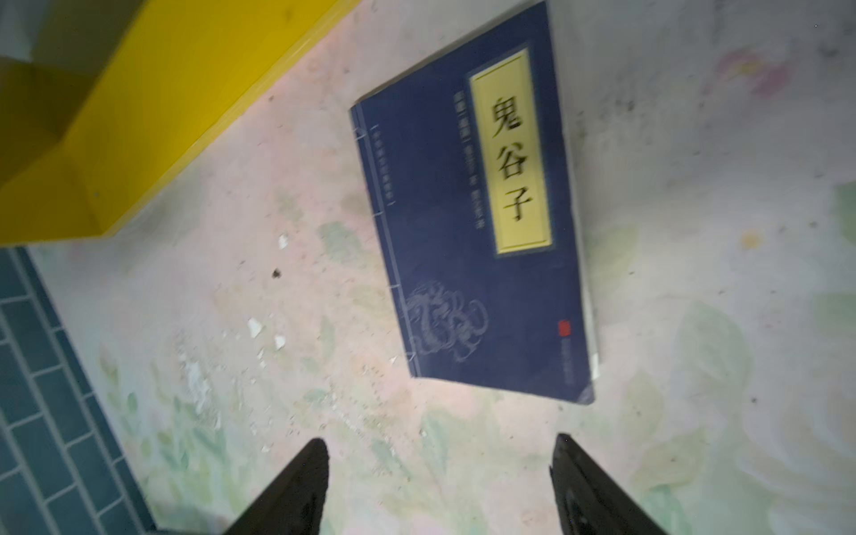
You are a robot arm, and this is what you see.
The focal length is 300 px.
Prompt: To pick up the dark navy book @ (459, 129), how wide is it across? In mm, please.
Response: ~127 millimetres

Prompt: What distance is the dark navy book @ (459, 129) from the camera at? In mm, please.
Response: ~177 millimetres

